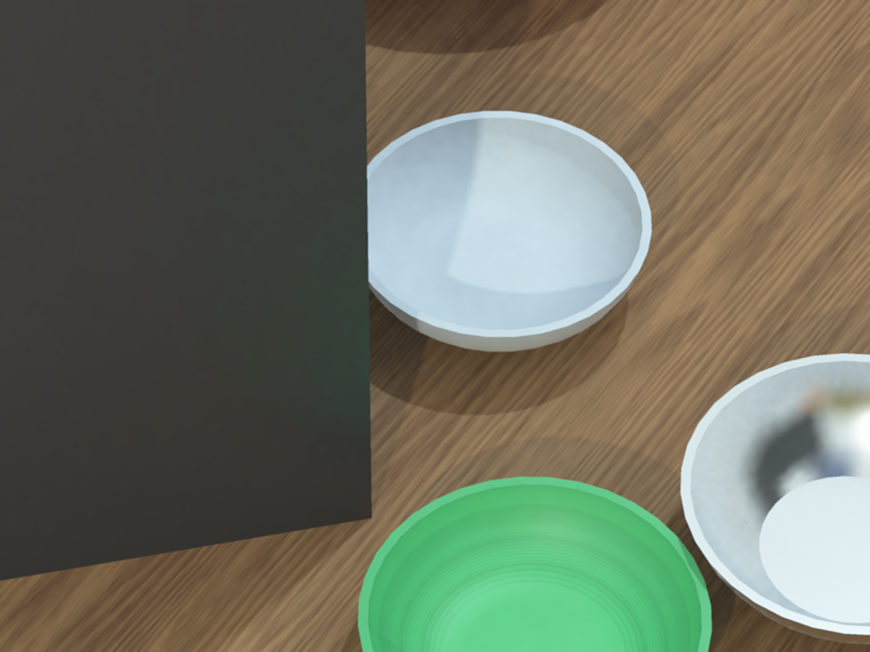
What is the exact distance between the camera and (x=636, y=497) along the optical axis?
125.3 centimetres

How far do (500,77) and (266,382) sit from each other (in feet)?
0.742

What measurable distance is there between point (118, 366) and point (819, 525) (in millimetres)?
232

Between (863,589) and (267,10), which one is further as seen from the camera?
(863,589)

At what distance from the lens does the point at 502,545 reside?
122.7cm

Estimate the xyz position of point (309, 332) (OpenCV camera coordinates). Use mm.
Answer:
(-37, 2, 1172)

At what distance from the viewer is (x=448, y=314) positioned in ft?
4.254

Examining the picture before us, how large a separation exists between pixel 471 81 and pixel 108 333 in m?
0.258

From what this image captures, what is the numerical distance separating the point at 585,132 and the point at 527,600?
17.8 cm

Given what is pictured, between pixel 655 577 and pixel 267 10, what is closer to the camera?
pixel 267 10

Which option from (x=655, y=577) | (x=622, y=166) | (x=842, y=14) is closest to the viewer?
(x=655, y=577)

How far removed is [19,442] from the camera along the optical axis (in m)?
1.182

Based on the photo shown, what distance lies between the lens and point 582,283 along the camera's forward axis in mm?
1304

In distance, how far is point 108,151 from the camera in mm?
1096

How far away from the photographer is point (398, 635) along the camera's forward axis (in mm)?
1202

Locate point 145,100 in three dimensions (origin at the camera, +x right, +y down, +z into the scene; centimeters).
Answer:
(-7.9, -6.2, 108.4)

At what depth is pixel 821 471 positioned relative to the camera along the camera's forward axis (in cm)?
125.3

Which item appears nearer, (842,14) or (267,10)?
(267,10)

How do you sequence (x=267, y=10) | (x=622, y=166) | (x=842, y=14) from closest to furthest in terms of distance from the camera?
(x=267, y=10) < (x=622, y=166) < (x=842, y=14)

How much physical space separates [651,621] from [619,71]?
0.243m

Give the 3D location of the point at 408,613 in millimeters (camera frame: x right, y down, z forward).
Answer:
(-8, 88, 1209)

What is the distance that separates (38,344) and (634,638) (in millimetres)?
207

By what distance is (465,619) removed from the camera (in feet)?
3.991
